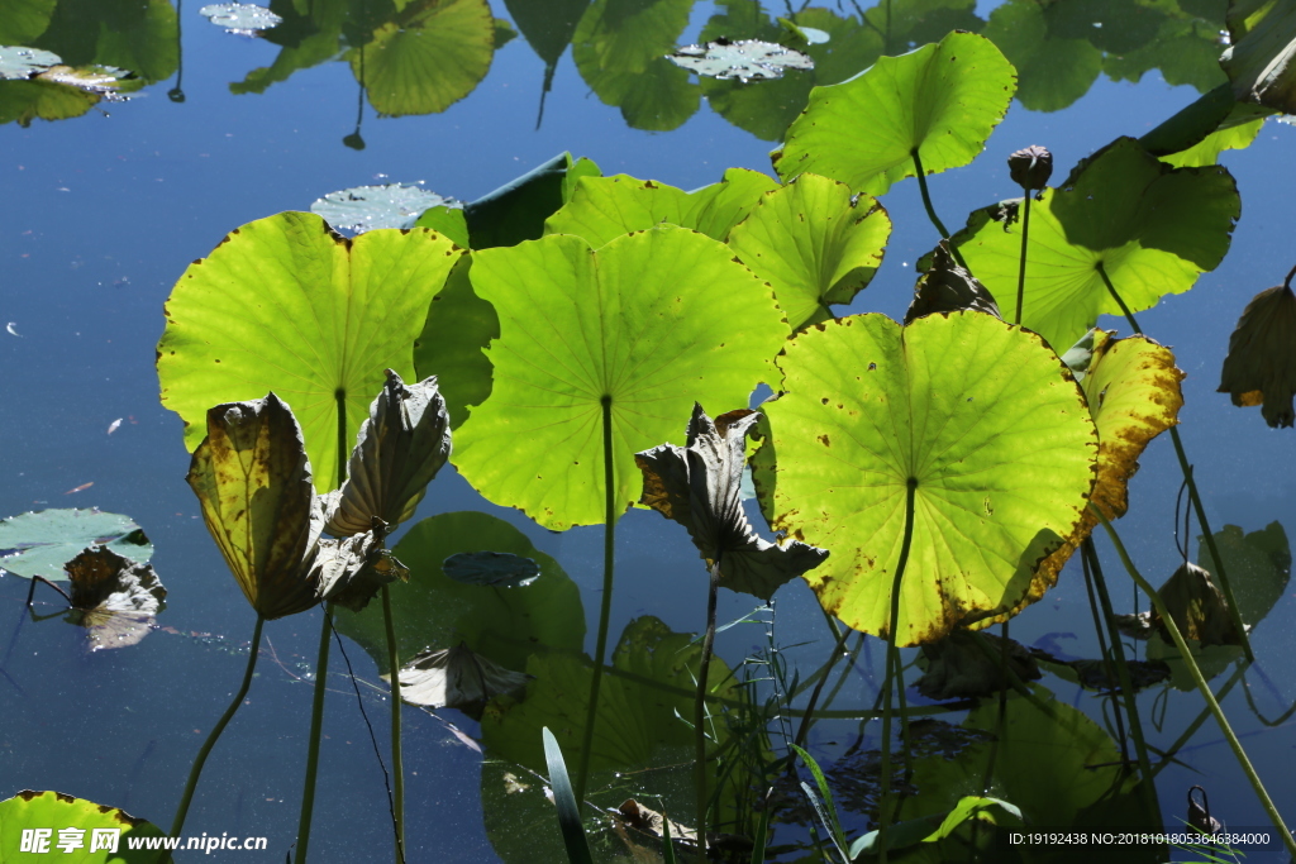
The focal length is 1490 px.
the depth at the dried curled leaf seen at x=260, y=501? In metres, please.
1.59 m
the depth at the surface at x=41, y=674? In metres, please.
2.02 m
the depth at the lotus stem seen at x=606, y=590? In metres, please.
2.00 m
